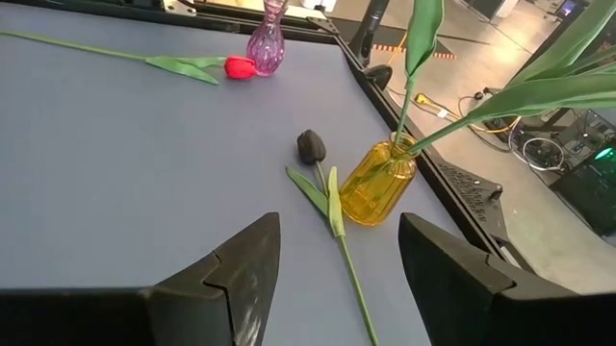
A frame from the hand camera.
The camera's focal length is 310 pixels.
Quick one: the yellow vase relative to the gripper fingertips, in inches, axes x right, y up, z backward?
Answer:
[2.5, 0.5, -9.1]
